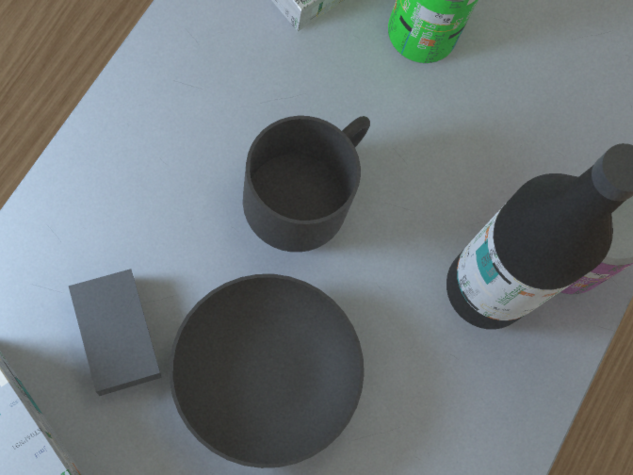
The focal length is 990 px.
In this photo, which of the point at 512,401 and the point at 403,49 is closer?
the point at 512,401

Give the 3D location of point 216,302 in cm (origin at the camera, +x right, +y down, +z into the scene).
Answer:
(-8.1, 5.2, 80.1)

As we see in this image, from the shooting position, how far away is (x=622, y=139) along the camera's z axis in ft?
2.986

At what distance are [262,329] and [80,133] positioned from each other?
23.3cm

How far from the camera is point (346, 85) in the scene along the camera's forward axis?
896mm

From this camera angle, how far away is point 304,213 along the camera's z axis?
0.854 meters

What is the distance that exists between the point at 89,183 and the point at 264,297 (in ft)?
0.594

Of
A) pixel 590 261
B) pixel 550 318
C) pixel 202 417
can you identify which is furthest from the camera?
pixel 550 318

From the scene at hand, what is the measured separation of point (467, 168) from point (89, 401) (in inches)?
15.12

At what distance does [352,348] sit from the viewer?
2.617 feet

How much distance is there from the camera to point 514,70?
919 millimetres

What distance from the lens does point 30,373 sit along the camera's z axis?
79.7cm

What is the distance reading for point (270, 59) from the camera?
89.6cm

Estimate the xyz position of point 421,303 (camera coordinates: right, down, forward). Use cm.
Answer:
(9.0, 5.7, 84.6)

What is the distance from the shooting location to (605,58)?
93.2 centimetres

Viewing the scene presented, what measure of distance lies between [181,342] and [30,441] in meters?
0.142

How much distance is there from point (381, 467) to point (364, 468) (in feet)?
0.049

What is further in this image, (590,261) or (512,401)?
(512,401)

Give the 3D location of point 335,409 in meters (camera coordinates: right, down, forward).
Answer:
(0.016, 0.139, 0.794)

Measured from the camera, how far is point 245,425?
0.797 metres

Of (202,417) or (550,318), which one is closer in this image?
(202,417)

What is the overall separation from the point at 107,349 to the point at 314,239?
0.187m

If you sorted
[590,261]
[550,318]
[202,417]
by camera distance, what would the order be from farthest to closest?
[550,318], [202,417], [590,261]
